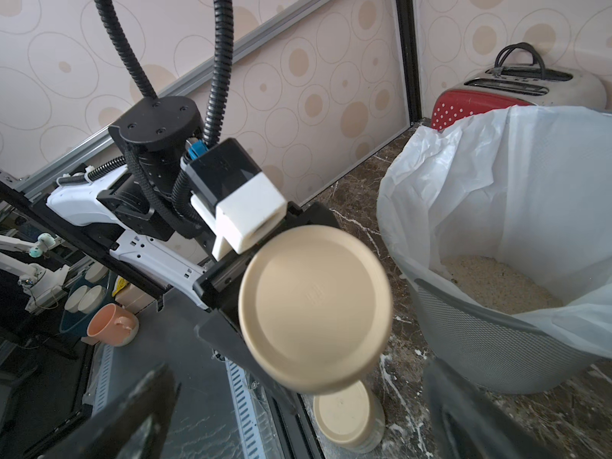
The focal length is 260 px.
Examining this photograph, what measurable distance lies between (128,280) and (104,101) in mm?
447

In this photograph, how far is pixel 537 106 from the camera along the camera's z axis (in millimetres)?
305

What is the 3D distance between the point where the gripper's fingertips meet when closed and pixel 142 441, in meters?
0.053

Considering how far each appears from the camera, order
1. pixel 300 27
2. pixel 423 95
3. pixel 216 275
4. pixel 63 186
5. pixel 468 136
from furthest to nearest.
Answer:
pixel 423 95 → pixel 300 27 → pixel 63 186 → pixel 468 136 → pixel 216 275

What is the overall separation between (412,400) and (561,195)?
34.2cm

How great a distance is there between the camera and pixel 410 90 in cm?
84.7

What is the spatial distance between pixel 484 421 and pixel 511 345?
23.6 centimetres

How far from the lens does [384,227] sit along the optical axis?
284 mm

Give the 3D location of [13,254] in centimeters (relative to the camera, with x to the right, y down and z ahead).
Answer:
(-117.3, 9.4, 99.1)

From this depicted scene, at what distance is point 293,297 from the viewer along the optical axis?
0.133 m

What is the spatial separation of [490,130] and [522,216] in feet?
0.471

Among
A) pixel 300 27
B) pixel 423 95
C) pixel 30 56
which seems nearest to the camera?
pixel 30 56

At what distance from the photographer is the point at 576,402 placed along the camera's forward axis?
351 mm

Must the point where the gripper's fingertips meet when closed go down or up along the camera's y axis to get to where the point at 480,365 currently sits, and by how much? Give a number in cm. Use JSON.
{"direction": "down", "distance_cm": 11.0}

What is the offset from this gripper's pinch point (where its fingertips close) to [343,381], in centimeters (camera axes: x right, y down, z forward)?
(1.9, 1.5, 2.4)

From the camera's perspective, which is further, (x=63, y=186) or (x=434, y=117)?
(x=434, y=117)

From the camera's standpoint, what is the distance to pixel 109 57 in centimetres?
50.2

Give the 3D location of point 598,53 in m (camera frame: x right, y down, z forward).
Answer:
(0.513, -0.289, 0.465)

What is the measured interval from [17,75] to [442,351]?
85.9cm

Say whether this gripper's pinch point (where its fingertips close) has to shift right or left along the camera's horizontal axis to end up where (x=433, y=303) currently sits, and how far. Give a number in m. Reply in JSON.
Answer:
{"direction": "right", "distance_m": 0.133}

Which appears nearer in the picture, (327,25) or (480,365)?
(480,365)

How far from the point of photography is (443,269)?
471 mm

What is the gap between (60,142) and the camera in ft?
1.744

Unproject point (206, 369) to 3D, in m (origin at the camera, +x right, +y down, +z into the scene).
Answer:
(-0.231, 0.301, 0.585)

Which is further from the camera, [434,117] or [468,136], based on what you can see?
[434,117]

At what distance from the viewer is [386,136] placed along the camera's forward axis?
923 mm

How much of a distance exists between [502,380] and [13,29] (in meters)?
0.923
